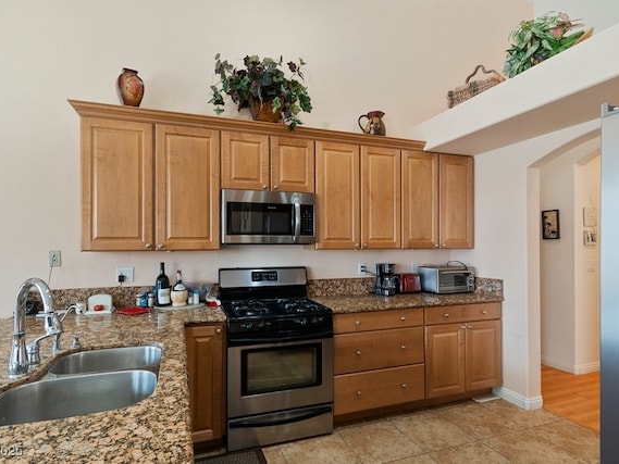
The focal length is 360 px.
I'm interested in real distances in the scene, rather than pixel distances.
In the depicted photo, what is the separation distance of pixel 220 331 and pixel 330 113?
86.3 inches

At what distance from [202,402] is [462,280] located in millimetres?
2491

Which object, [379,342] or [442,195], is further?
[442,195]

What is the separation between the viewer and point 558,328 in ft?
12.9

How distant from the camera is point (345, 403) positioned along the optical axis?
267 cm

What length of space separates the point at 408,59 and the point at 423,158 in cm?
111

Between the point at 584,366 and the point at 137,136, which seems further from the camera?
the point at 584,366

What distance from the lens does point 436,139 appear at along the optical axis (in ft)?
10.5

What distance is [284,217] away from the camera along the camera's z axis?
9.37 ft

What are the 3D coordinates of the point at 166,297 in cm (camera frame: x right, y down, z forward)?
(-107, 49, 268)

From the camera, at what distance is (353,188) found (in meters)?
3.08

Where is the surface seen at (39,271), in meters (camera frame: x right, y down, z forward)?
(-1.94, 0.28, 2.57)

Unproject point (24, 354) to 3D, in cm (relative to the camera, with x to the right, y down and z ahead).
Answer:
(-103, 45, 129)

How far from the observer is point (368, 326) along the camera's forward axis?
9.01ft

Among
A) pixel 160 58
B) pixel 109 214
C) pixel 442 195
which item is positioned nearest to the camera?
pixel 109 214

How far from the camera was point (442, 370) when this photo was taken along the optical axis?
9.80 ft

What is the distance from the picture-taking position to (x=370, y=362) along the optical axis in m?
2.75

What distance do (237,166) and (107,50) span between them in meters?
1.35

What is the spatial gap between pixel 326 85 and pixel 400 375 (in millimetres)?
2643

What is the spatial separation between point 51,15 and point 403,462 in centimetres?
398

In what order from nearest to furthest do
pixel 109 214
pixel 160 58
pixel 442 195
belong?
pixel 109 214, pixel 160 58, pixel 442 195

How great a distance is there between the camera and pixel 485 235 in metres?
3.41

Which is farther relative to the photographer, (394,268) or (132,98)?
(394,268)
